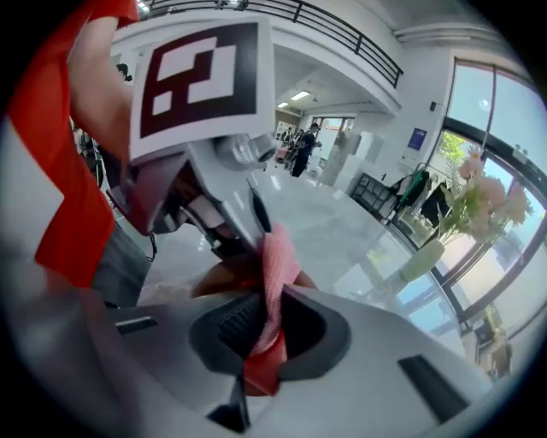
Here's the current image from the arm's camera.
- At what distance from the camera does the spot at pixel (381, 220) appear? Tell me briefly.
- That's 90.5 in.
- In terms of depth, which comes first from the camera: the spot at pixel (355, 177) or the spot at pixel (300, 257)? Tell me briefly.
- That's the spot at pixel (300, 257).
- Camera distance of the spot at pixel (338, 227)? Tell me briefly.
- It's 13.1 in away.
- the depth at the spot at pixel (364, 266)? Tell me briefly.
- The spot at pixel (364, 266) sits about 9.3 in away.
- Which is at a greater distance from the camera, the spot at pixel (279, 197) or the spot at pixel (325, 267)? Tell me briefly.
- The spot at pixel (279, 197) is farther.
